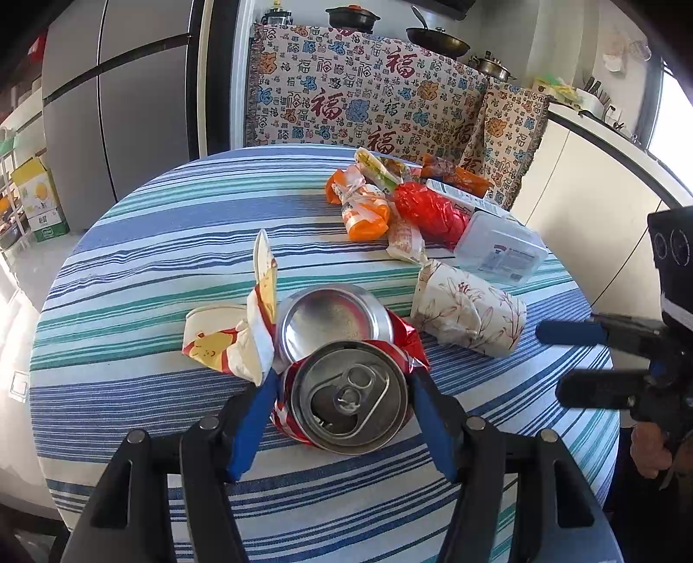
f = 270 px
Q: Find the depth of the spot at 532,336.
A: 195 mm
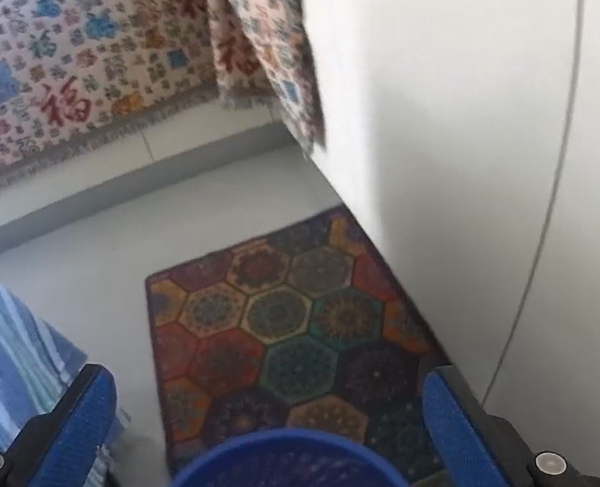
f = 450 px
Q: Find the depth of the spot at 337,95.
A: 662 mm
